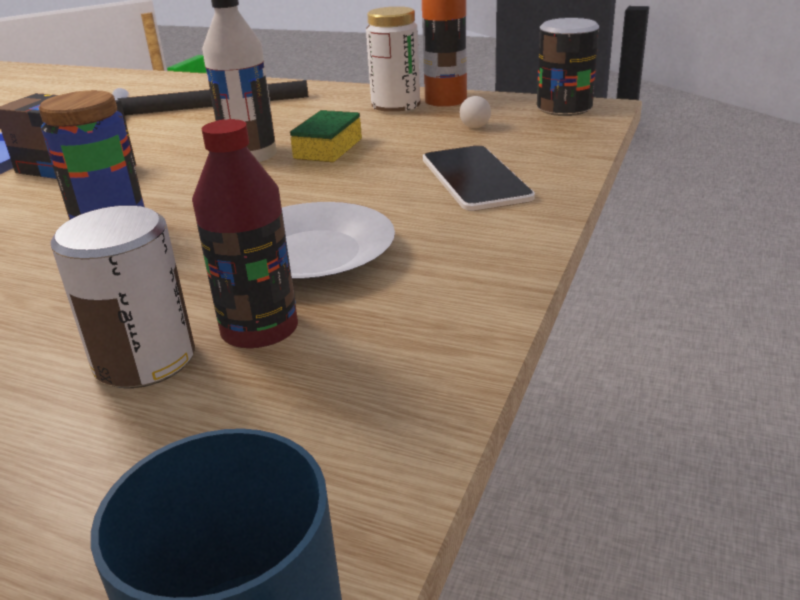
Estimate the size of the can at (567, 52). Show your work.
Real size: about 12.1 cm
Endpoints: (565, 115), (569, 18)
Size in the image = sqrt((569 - 565)^2 + (115 - 18)^2) = 97 px
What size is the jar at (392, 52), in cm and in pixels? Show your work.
Real size: about 13.5 cm
Endpoints: (391, 7), (395, 114)
Size in the image = sqrt((395 - 391)^2 + (114 - 7)^2) = 107 px
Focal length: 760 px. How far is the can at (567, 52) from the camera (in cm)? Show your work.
Depth = focal length * real size / size in the image = 760 * 12.1 / 97 = 94.8 cm
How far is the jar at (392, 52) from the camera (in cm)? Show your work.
Depth = focal length * real size / size in the image = 760 * 13.5 / 107 = 95.9 cm
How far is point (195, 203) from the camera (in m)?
0.520
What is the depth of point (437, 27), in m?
1.001
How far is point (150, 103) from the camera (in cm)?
108.2
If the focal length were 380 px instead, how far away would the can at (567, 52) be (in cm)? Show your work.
Depth = focal length * real size / size in the image = 380 * 12.1 / 97 = 47.4 cm
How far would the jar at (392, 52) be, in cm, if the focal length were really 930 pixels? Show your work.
Depth = focal length * real size / size in the image = 930 * 13.5 / 107 = 117.3 cm
